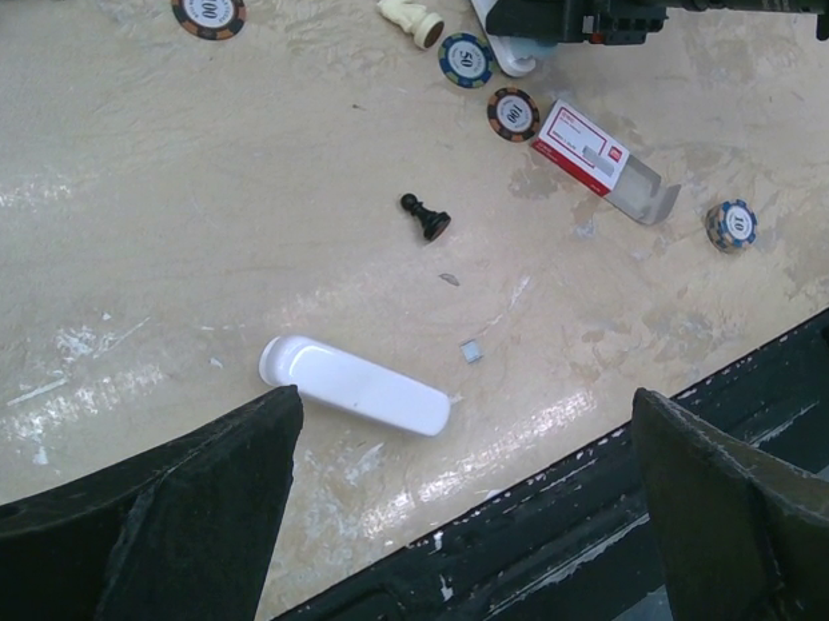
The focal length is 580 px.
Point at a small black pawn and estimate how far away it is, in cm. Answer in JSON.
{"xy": [435, 219], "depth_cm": 35.8}
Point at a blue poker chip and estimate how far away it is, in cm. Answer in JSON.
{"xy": [466, 60], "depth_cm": 39.6}
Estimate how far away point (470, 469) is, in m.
0.365
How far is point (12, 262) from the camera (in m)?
0.287
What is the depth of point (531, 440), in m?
0.384
